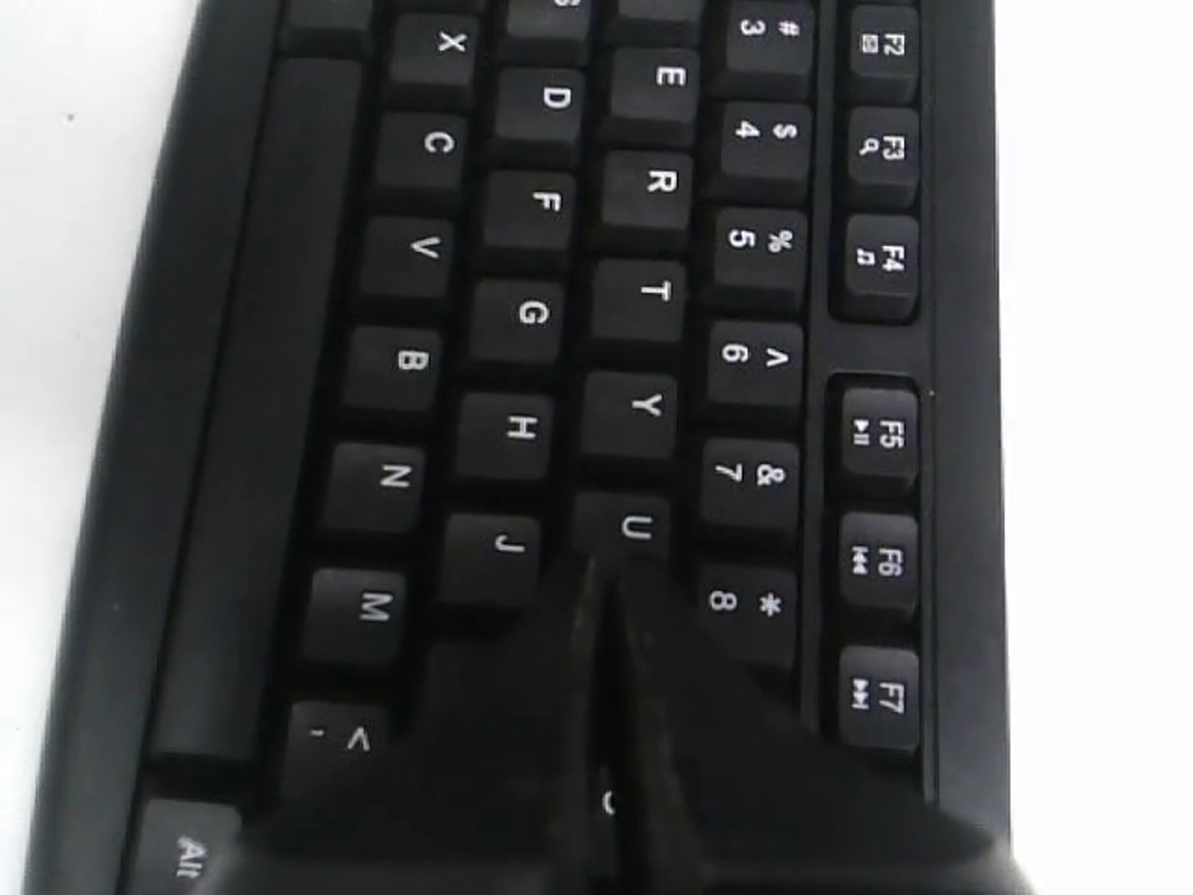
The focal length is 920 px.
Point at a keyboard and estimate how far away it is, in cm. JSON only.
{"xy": [543, 224], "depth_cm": 15.0}
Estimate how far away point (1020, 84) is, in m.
0.175
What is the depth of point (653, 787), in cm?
6.4
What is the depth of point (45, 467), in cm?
16.4
